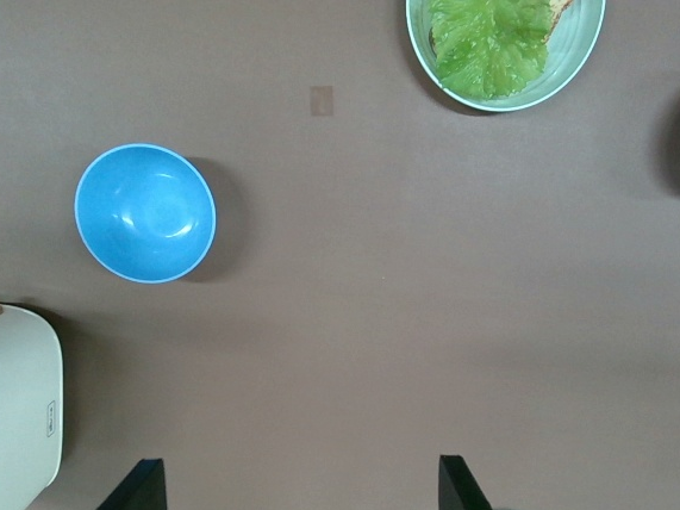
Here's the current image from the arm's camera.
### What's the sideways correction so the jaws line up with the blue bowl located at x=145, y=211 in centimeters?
19.2 cm left

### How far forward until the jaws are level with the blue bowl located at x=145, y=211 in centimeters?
about 34.1 cm

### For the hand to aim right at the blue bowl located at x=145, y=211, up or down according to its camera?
up

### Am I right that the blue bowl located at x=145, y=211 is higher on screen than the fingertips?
yes

